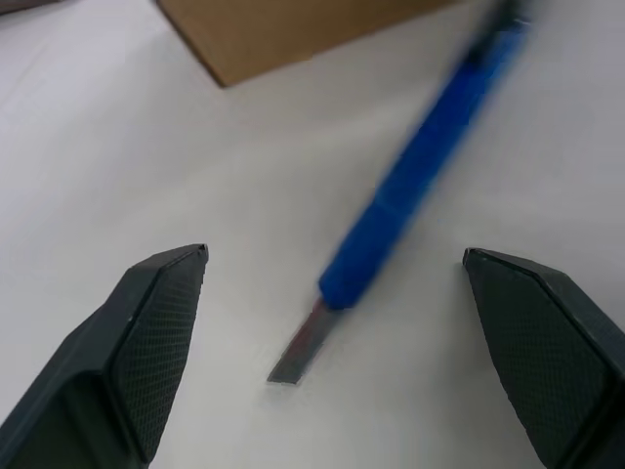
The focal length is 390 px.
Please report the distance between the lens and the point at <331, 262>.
It's 10.8 cm away.
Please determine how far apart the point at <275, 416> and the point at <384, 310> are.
They're about 3.8 cm apart.
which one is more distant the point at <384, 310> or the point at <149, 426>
The point at <384, 310> is further.
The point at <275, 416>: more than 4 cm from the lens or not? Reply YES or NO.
YES.
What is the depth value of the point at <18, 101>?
Around 26.8 cm.
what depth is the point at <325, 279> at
I'd say 10.7 cm.
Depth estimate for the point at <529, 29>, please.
I'd estimate 11.3 cm.
